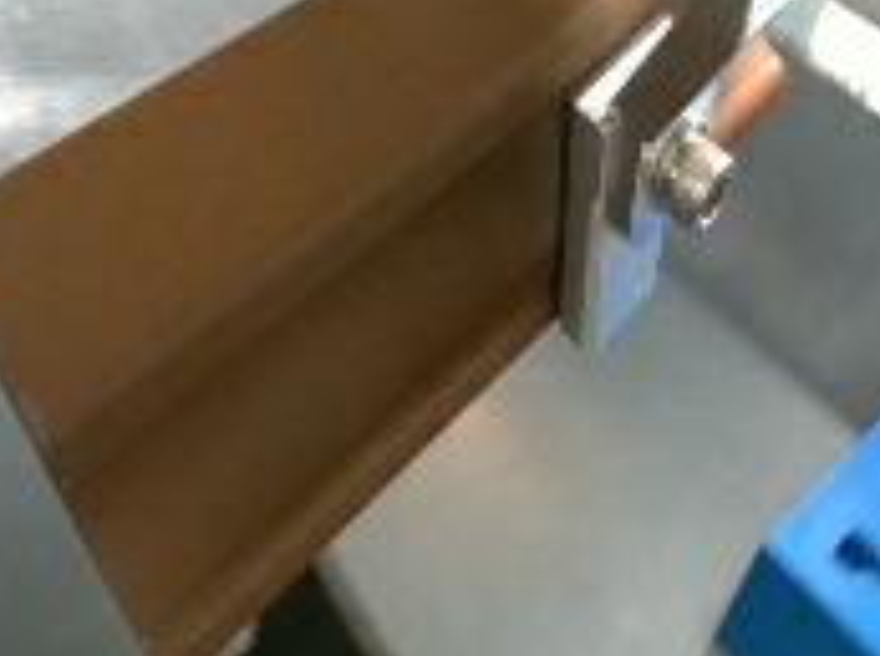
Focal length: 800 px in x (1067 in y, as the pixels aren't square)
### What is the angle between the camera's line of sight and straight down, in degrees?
60

